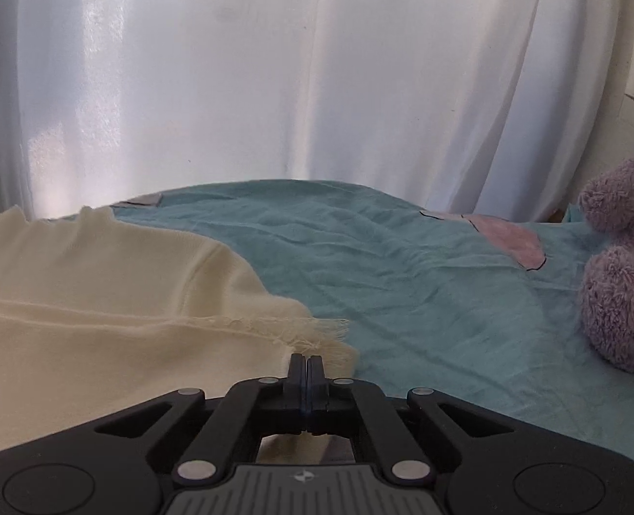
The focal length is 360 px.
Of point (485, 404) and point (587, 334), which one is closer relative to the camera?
point (485, 404)

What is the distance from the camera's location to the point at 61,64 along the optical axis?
26.5cm

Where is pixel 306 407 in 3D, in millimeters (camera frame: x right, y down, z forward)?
(-3, 40, 91)

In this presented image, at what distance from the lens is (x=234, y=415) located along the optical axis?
0.242 ft

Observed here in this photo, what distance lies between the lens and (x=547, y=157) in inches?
18.16

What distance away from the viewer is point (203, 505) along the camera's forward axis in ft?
0.145

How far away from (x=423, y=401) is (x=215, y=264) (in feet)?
0.562

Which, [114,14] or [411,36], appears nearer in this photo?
[114,14]

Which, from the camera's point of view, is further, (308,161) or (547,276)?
(308,161)

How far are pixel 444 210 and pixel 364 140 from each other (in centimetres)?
16.9

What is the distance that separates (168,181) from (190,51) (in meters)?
0.154

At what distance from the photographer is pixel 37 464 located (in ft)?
0.144

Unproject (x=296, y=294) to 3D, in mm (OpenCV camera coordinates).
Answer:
(-13, 24, 232)

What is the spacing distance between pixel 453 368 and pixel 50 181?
1.473 feet

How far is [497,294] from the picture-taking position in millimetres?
226

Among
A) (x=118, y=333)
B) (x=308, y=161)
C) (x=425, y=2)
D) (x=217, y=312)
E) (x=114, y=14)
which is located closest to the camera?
(x=118, y=333)

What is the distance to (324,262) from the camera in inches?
10.26

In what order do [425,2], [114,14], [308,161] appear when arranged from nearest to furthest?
[114,14] → [425,2] → [308,161]

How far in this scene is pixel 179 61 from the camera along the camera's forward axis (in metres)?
0.311

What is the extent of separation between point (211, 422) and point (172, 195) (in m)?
0.324

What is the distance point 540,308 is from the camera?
21.5cm

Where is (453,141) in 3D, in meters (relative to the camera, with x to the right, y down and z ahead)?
(0.173, -0.149, 0.423)

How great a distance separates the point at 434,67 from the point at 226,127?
0.800 feet
